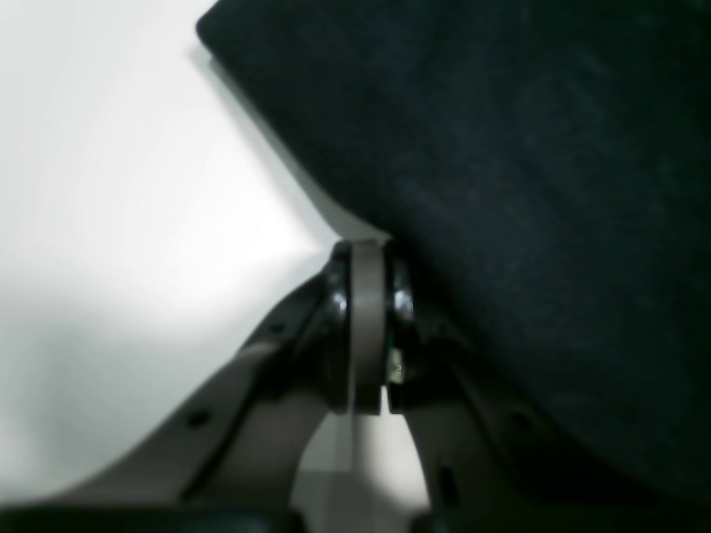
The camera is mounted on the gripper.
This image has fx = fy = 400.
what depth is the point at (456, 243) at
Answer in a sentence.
I'd estimate 10.6 cm.
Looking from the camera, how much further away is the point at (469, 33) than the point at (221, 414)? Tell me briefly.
Around 5.3 cm, I think.
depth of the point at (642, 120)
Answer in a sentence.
That's 12.0 cm.
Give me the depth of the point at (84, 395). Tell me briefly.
About 12.3 cm from the camera.
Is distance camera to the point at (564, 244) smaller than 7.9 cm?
no
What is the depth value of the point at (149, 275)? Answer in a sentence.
I'd estimate 12.0 cm.
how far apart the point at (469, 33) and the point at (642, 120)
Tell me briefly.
About 5.9 cm.
